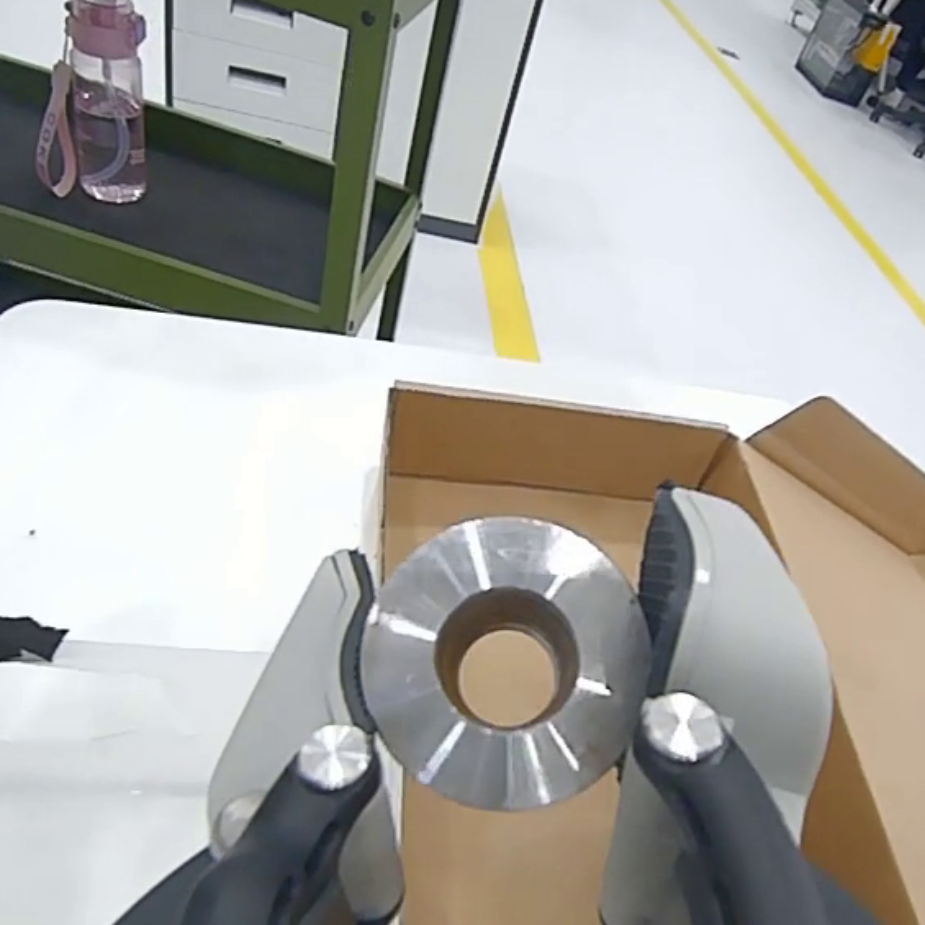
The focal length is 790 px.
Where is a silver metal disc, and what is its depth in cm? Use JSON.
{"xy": [493, 572], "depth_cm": 11.5}
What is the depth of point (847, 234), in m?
2.62
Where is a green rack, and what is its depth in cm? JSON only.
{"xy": [254, 230], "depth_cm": 95.7}
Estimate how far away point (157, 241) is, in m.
0.89
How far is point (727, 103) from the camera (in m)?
3.21
